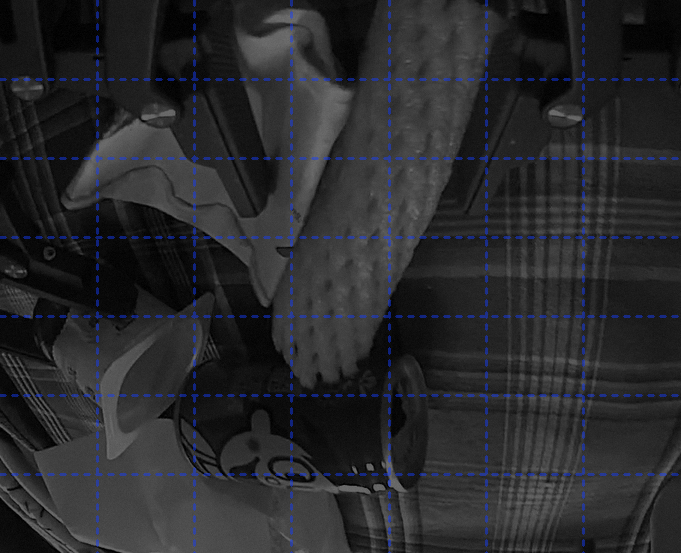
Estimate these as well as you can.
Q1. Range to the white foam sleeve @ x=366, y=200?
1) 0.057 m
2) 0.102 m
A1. 2

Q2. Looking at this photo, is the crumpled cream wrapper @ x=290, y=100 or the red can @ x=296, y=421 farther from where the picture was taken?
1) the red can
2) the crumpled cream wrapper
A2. 1

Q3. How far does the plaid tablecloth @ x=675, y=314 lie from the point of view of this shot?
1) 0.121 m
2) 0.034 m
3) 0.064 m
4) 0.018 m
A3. 1

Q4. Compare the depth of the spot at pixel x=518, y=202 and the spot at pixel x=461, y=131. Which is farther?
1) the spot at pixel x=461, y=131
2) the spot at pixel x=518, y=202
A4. 2

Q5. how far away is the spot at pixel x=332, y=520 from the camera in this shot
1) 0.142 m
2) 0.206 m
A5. 2

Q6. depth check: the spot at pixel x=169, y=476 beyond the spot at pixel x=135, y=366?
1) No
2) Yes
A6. 2

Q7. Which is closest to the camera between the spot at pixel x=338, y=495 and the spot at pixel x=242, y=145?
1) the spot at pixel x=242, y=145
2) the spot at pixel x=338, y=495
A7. 1

